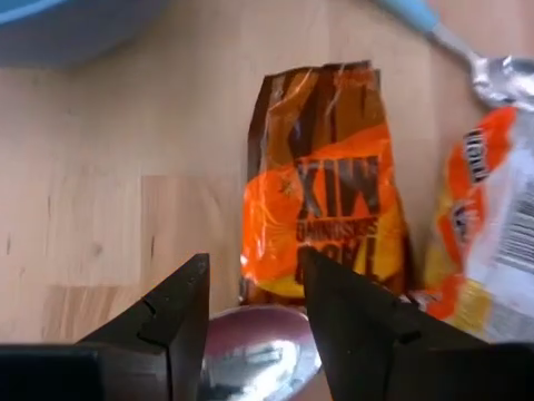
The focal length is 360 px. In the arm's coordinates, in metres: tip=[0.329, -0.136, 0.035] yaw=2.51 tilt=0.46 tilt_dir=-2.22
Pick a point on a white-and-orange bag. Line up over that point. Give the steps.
White-and-orange bag: at (512, 245)
Going straight down, the gripper lands at: (251, 261)
Offset right in the picture ≈ 0.073 m
Offset up in the picture ≈ 0.007 m
Picture right, in the arm's axes = (cos(yaw), sin(yaw)) = (cos(2.51), sin(2.51)) = (-0.807, 0.590)
Picture up, in the arm's axes = (-sin(yaw), cos(yaw)) = (-0.590, -0.807)
Move = offset right · picture right + offset up · picture up = 0.073 · (-0.807, 0.590) + 0.007 · (-0.590, -0.807) = (-0.063, 0.037) m
New position = tip + move = (0.329, -0.136) + (-0.063, 0.037) = (0.266, -0.099) m
Distance to move = √((-0.063)² + 0.037²) = 0.073 m
Already lined up (within 0.02 m)? 0.073 ≥ 0.02, so no
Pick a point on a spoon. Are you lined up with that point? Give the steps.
Spoon: at (256, 348)
Going straight down, the gripper lands at: (251, 261)
Offset right in the picture ≈ 0.002 m
Offset up in the picture ≈ -0.032 m
Picture right, in the arm's axes = (cos(yaw), sin(yaw)) = (cos(2.51), sin(2.51)) = (-0.807, 0.590)
Picture up, in the arm's axes = (-sin(yaw), cos(yaw)) = (-0.590, -0.807)
Move = offset right · picture right + offset up · picture up = 0.002 · (-0.807, 0.590) + (-0.032) · (-0.590, -0.807) = (0.017, 0.027) m
New position = tip + move = (0.329, -0.136) + (0.017, 0.027) = (0.346, -0.109) m
Distance to move = √(0.017² + 0.027²) = 0.032 m
Lined up (within 0.02 m)? 0.032 ≥ 0.02, so no
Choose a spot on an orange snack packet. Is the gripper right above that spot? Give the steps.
Orange snack packet: at (323, 189)
Going straight down, the gripper lands at: (251, 261)
Offset right in the picture ≈ 0.027 m
Offset up in the picture ≈ 0.027 m
Picture right, in the arm's axes = (cos(yaw), sin(yaw)) = (cos(2.51), sin(2.51)) = (-0.807, 0.590)
Picture up, in the arm's axes = (-sin(yaw), cos(yaw)) = (-0.590, -0.807)
Move = offset right · picture right + offset up · picture up = 0.027 · (-0.807, 0.590) + 0.027 · (-0.590, -0.807) = (-0.038, -0.006) m
New position = tip + move = (0.329, -0.136) + (-0.038, -0.006) = (0.291, -0.142) m
Distance to move = √((-0.038)² + (-0.006)²) = 0.038 m
Lined up (within 0.02 m)? 0.038 ≥ 0.02, so no
